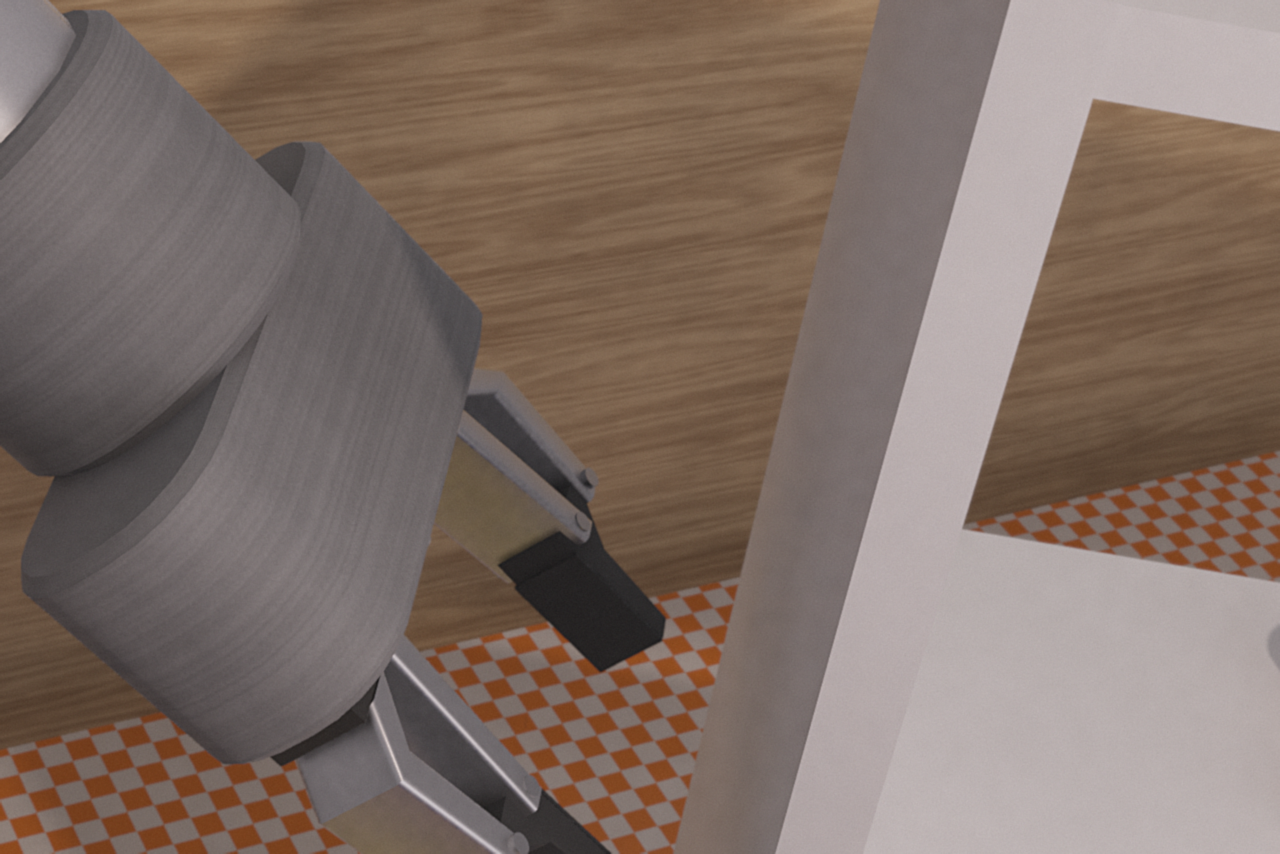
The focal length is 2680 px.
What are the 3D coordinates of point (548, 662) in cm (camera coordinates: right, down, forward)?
(-3.1, 8.0, 91.1)

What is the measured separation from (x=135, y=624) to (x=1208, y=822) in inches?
9.23

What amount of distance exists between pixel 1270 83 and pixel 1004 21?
39 mm

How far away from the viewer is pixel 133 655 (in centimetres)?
47.1

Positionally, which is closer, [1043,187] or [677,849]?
[1043,187]

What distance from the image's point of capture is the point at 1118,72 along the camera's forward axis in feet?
1.251

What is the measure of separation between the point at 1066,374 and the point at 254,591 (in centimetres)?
61.9

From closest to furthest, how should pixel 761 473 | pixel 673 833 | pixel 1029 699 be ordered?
1. pixel 1029 699
2. pixel 673 833
3. pixel 761 473

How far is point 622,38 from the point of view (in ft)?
2.706

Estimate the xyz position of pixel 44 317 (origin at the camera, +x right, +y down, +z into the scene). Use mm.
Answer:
(-103, -19, 463)

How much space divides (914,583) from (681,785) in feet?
1.462

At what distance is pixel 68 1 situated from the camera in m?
0.724

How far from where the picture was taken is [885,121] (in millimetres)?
501

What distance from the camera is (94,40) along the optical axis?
18.53 inches

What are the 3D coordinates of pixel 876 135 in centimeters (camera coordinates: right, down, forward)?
(4.5, -5.6, 51.2)

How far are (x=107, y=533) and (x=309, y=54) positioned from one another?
337mm

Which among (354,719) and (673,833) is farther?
(673,833)

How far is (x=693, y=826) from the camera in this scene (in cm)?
65.4

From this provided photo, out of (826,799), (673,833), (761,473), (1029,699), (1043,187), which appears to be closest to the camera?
(1043,187)

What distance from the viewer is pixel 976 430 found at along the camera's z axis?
421 millimetres

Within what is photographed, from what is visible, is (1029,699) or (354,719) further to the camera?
(1029,699)

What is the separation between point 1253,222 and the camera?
3.389ft

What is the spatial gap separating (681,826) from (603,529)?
0.282 meters
